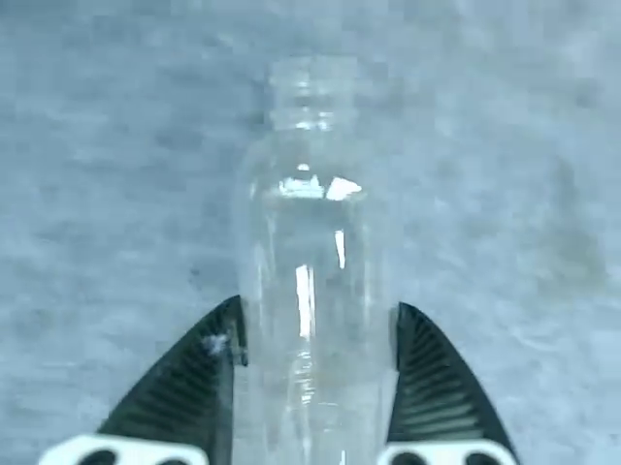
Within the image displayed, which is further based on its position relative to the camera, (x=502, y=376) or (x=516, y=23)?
(x=502, y=376)

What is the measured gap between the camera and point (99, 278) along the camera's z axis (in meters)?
0.14

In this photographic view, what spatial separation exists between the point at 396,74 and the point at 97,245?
0.10 metres

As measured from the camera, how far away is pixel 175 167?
0.408ft

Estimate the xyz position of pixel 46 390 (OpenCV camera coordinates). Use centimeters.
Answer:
(-9.3, 5.3, 14.8)

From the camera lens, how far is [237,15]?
0.368ft

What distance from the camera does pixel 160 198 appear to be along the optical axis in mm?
127

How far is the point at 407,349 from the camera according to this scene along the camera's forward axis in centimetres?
10.3

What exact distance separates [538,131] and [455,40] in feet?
0.11

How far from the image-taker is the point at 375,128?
121 mm

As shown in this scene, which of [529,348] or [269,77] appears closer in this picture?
[269,77]

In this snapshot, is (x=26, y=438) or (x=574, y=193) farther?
(x=26, y=438)

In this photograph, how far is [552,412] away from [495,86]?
11.4 cm

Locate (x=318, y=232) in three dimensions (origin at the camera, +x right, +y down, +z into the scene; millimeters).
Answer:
(-1, 0, 122)

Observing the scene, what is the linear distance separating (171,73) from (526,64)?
0.309 feet

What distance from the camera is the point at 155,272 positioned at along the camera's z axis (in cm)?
13.5

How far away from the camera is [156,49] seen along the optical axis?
11.5cm
